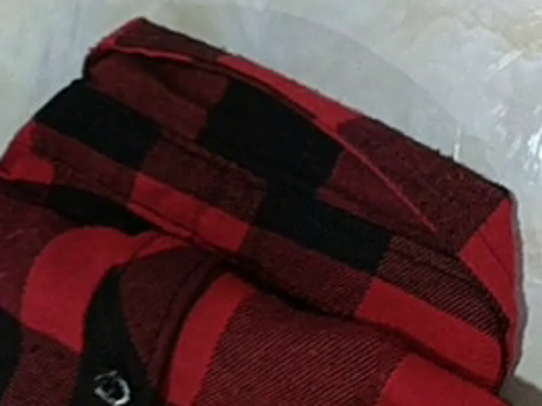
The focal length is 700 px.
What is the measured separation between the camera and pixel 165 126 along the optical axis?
0.20 m

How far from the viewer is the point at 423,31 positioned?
176 mm

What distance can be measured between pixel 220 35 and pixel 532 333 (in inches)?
4.85

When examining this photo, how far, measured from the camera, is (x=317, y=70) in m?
0.19

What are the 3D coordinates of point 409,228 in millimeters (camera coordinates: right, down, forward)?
(33, 6, 165)

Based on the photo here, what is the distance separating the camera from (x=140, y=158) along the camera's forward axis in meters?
0.20

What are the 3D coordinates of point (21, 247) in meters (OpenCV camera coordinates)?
(-0.067, 0.013, 0.182)

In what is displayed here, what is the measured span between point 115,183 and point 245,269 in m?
0.05

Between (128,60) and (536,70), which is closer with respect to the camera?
(536,70)

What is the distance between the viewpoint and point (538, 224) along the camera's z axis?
0.16m

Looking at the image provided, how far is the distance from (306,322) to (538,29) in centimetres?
8.9

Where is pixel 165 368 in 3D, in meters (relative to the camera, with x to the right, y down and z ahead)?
(-0.024, 0.039, 0.159)

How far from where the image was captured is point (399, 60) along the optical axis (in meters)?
0.18

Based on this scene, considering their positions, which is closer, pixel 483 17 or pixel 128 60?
pixel 483 17

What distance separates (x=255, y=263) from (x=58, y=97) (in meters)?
0.08

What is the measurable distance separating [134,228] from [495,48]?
0.11 metres

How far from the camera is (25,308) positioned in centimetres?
17.9

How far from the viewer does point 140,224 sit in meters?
0.20

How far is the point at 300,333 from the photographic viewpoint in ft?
0.49

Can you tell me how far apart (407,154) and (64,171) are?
4.12 inches
